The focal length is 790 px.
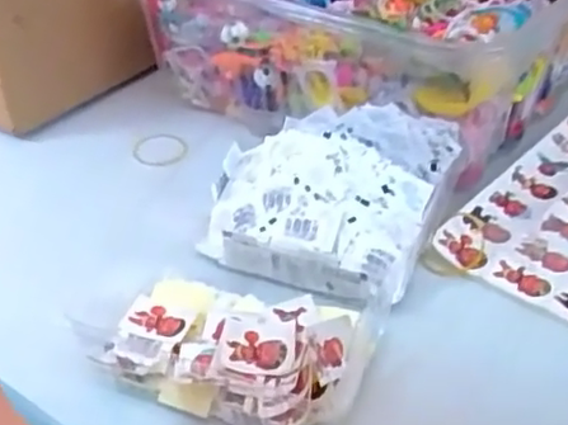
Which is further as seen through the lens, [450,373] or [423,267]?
[423,267]

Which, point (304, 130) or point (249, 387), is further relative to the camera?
point (304, 130)

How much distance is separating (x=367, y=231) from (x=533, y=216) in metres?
0.121

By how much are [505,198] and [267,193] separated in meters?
0.162

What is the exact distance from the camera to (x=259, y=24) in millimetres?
602

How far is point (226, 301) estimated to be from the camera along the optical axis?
466mm

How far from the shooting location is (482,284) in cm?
48.8

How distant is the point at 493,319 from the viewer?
0.465 meters

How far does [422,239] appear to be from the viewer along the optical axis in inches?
19.39

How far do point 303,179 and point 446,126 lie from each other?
0.096 m

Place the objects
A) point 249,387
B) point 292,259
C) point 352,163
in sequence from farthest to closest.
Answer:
point 352,163, point 292,259, point 249,387

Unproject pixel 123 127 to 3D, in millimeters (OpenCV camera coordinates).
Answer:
(-135, -72, 655)

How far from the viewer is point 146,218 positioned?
54.1 cm

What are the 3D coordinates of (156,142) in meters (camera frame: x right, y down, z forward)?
(-0.101, -0.055, 0.619)

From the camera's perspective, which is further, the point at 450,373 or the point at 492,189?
the point at 492,189

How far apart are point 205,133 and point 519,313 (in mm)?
272

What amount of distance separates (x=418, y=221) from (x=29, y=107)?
0.425m

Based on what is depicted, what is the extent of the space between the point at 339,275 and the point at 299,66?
174 mm

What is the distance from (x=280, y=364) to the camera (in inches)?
16.48

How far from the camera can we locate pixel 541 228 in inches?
20.56

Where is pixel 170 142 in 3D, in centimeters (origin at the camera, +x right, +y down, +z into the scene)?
(-8.9, -5.5, 61.7)

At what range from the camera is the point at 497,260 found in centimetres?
49.9

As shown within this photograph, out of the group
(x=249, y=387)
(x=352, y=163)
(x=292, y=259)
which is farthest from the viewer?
(x=352, y=163)
